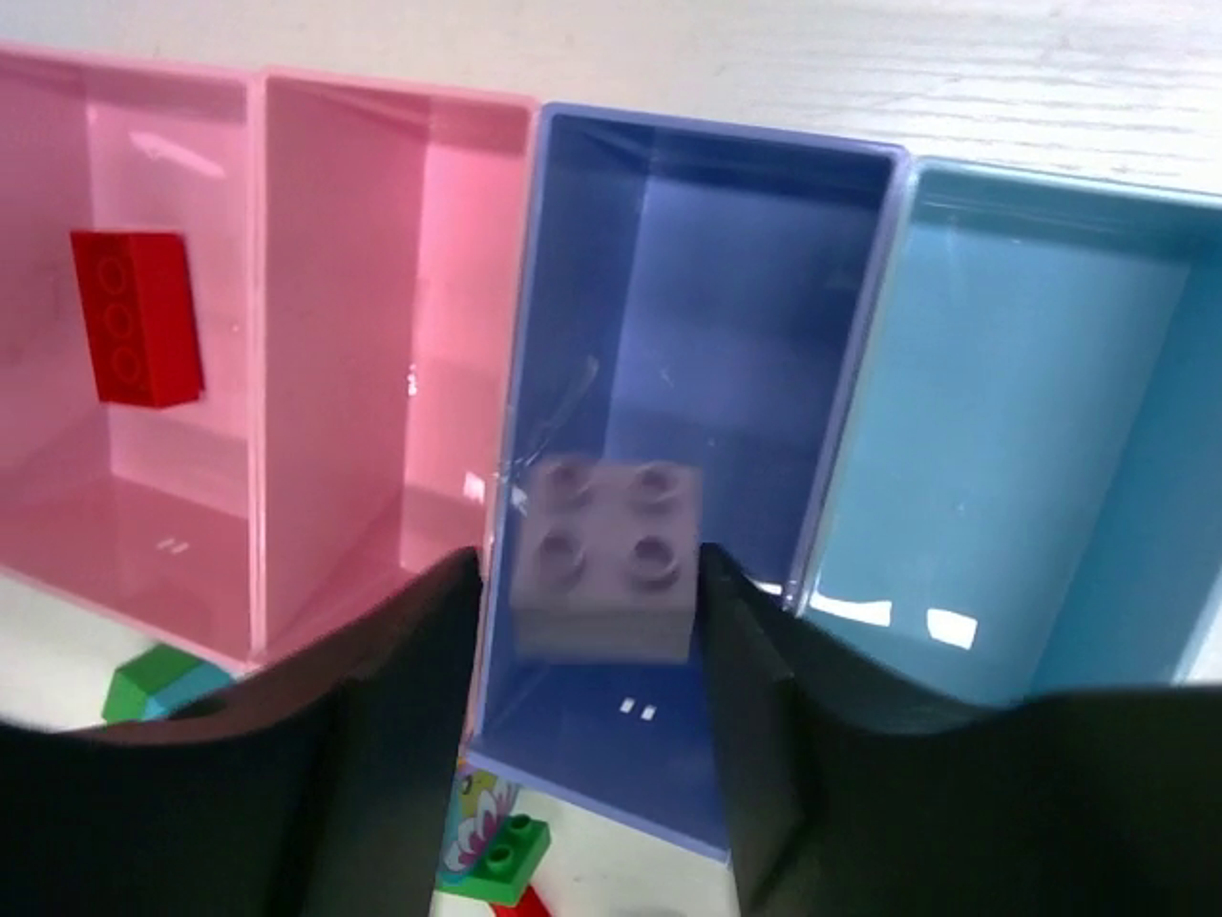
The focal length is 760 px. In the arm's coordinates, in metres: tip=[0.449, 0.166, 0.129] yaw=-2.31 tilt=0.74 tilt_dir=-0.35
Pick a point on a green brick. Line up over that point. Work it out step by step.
Green brick: pixel (506, 868)
Where the gripper would land: (588, 561)
Error right in the image ≈ -0.061 m
Error up in the image ≈ -0.139 m
Image right, in the arm's axes = (cos(yaw), sin(yaw)) = (cos(-2.31), sin(-2.31)) = (-0.674, -0.739)
Image up, in the arm's axes = (-sin(yaw), cos(yaw)) = (0.739, -0.674)
Move = error right · image right + error up · image up = -0.061 · (-0.674, -0.739) + (-0.139) · (0.739, -0.674) = (-0.062, 0.139) m
Target = tip + move = (0.449, 0.166) + (-0.062, 0.139) = (0.387, 0.305) m
Distance to move = √((-0.062)² + 0.139²) = 0.152 m
Already lined up (within 0.02 m)? 0.152 ≥ 0.02, so no
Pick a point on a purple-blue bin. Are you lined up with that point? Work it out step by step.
Purple-blue bin: pixel (707, 256)
Where the gripper would land: (588, 561)
Error right in the image ≈ 0.002 m
Error up in the image ≈ 0.063 m
Image right, in the arm's axes = (cos(yaw), sin(yaw)) = (cos(-2.31), sin(-2.31)) = (-0.674, -0.739)
Image up, in the arm's axes = (-sin(yaw), cos(yaw)) = (0.739, -0.674)
Move = error right · image right + error up · image up = 0.002 · (-0.674, -0.739) + 0.063 · (0.739, -0.674) = (0.045, -0.044) m
Target = tip + move = (0.449, 0.166) + (0.045, -0.044) = (0.494, 0.122) m
Distance to move = √(0.045² + (-0.044)²) = 0.063 m
Lined up (within 0.02 m)? 0.063 ≥ 0.02, so no
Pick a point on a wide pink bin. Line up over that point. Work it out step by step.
Wide pink bin: pixel (350, 214)
Where the gripper would land: (588, 561)
Error right in the image ≈ -0.093 m
Error up in the image ≈ 0.076 m
Image right, in the arm's axes = (cos(yaw), sin(yaw)) = (cos(-2.31), sin(-2.31)) = (-0.674, -0.739)
Image up, in the arm's axes = (-sin(yaw), cos(yaw)) = (0.739, -0.674)
Move = error right · image right + error up · image up = -0.093 · (-0.674, -0.739) + 0.076 · (0.739, -0.674) = (0.119, 0.018) m
Target = tip + move = (0.449, 0.166) + (0.119, 0.018) = (0.568, 0.184) m
Distance to move = √(0.119² + 0.018²) = 0.120 m
Already lined up (within 0.02 m)? 0.120 ≥ 0.02, so no
